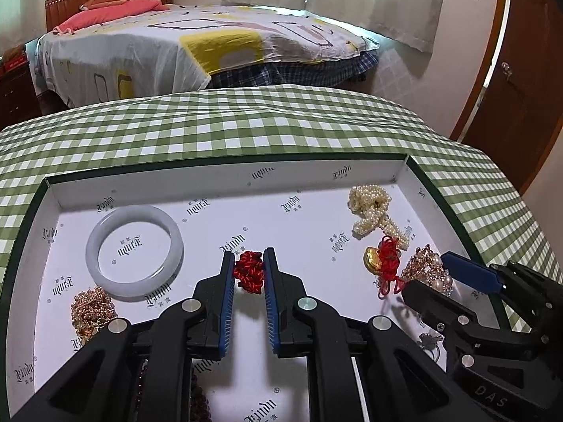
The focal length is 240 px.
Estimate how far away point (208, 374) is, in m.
0.10
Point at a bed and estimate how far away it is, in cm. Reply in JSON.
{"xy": [206, 39], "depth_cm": 38.9}
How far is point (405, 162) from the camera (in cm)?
20.8
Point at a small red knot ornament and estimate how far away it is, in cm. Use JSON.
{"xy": [248, 272], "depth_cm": 11.8}
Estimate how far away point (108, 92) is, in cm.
57.9
